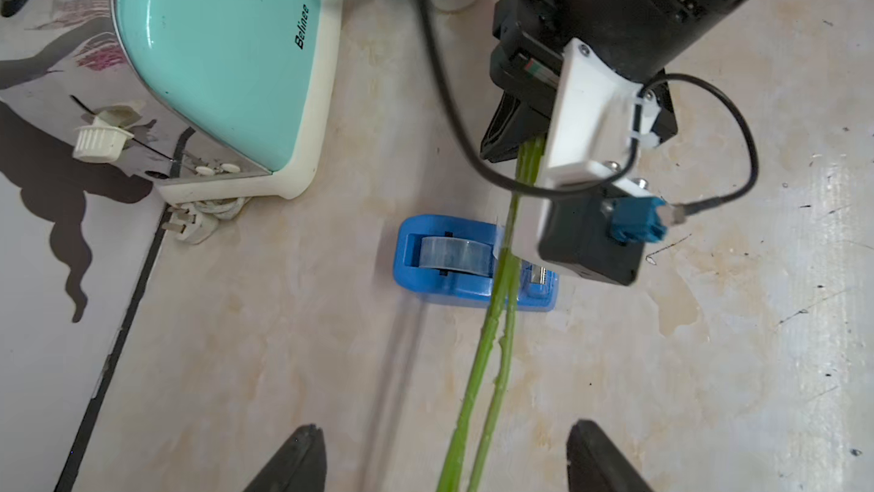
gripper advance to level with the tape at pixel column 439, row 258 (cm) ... 17
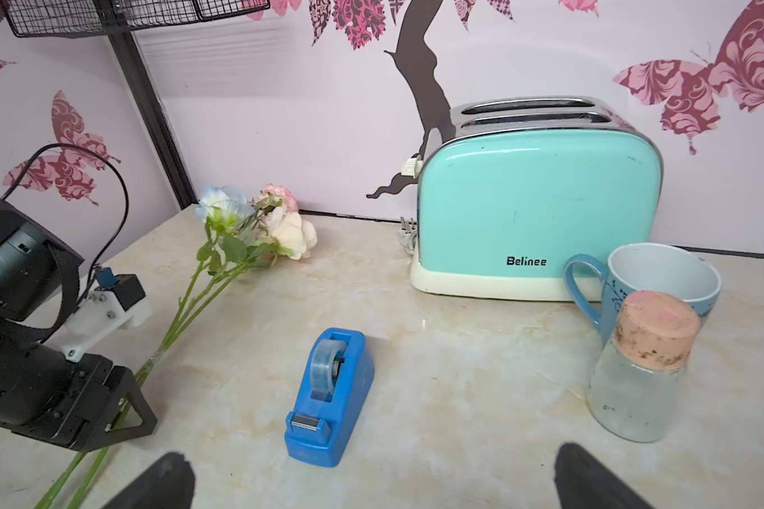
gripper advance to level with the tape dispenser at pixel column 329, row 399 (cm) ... 20
